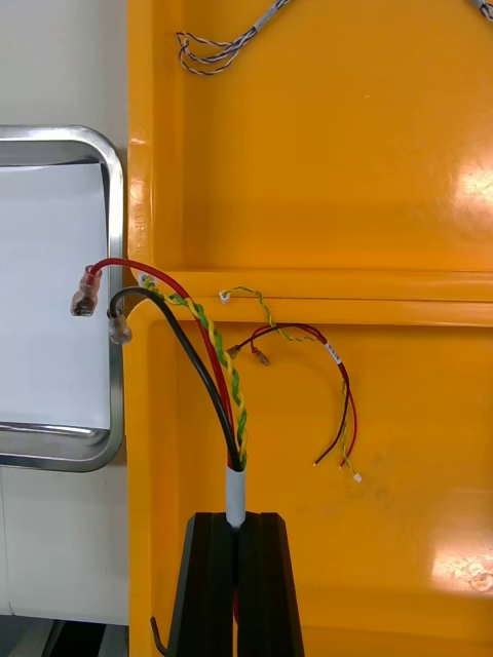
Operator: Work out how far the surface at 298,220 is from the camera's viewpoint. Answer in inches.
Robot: 12.0 in
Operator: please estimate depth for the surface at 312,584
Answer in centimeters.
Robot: 33.9 cm
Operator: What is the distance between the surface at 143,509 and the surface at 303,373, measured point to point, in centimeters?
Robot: 15.2 cm
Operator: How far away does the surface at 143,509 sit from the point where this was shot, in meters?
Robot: 0.275 m
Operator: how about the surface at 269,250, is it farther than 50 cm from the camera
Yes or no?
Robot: no
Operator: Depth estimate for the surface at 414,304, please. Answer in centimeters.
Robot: 24.5 cm
